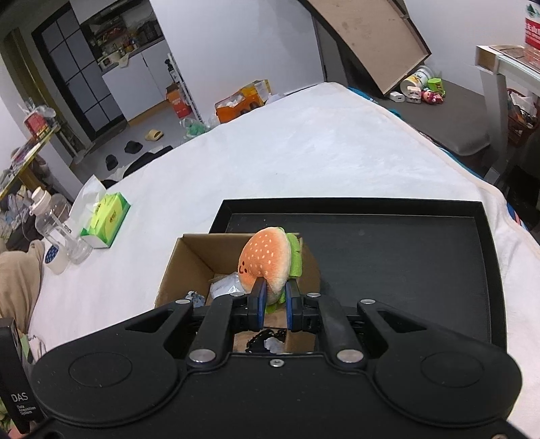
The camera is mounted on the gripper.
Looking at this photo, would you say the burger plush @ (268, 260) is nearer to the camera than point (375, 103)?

yes

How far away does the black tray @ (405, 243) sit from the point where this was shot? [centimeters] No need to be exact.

31 cm

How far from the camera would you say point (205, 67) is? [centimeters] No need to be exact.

126 cm

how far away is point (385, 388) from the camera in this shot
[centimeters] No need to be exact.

4 cm

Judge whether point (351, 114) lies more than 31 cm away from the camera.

yes

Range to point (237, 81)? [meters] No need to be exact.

1.39 m

